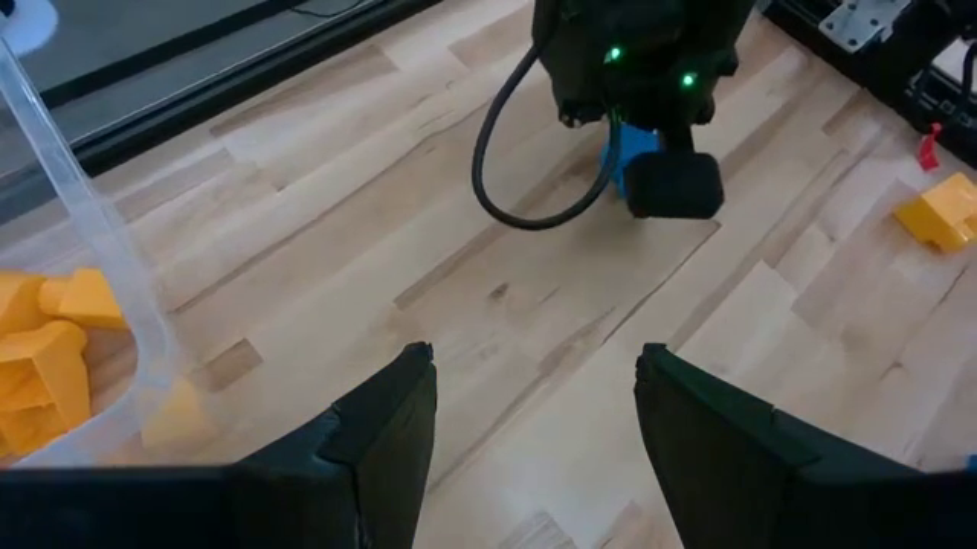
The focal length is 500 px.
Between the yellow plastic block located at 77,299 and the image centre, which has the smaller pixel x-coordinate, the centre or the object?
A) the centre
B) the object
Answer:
B
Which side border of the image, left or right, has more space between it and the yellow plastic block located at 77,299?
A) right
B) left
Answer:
A
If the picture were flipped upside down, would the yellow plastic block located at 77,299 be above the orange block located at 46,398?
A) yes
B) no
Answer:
B
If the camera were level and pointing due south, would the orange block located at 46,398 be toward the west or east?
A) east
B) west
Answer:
A
